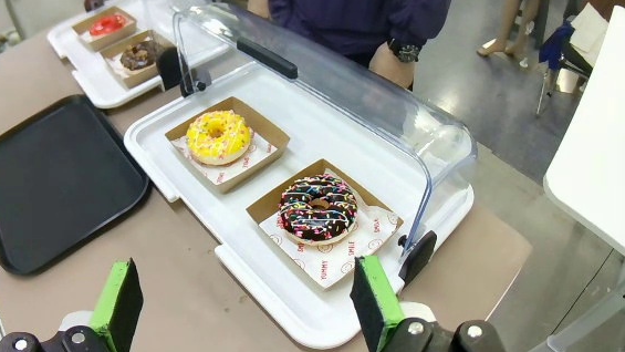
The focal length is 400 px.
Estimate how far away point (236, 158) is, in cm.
56.6
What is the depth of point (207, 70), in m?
0.640
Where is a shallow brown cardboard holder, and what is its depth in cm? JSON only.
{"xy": [262, 126], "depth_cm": 59.5}
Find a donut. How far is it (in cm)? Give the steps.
Pixel: (319, 205)
Edges: (279, 209), (356, 209)
Apparent span = 356 − 279 = 77 px
Real span ≈ 9.1 cm
Depth = focal length × real span / apparent span = 400 × 9.1 / 77 = 47.3 cm
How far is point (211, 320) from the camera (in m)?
0.408
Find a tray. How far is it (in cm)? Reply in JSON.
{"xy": [58, 177], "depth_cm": 57.6}
